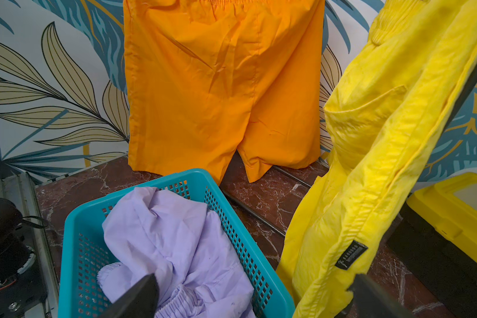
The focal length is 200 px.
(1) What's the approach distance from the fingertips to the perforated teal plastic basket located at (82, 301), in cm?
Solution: Approx. 10.6 cm.
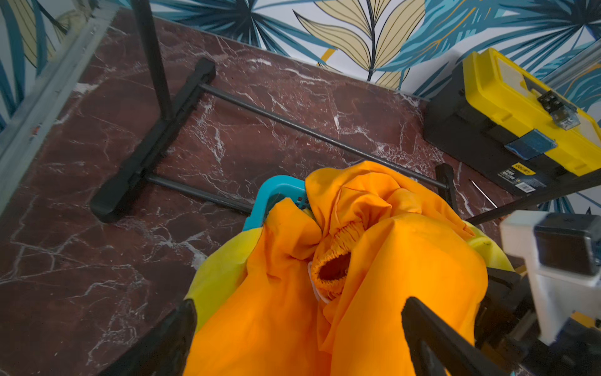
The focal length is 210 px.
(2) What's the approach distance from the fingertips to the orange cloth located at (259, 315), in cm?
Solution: Approx. 5.7 cm.
